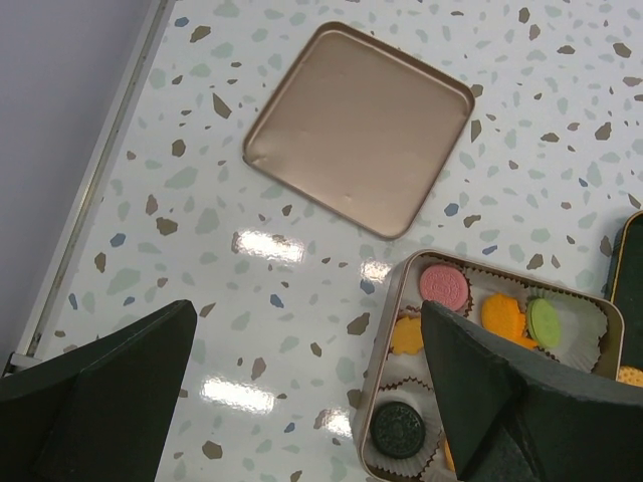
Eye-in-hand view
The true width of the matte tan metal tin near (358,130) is 0.188 metres.
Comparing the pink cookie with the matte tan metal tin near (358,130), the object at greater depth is the matte tan metal tin.
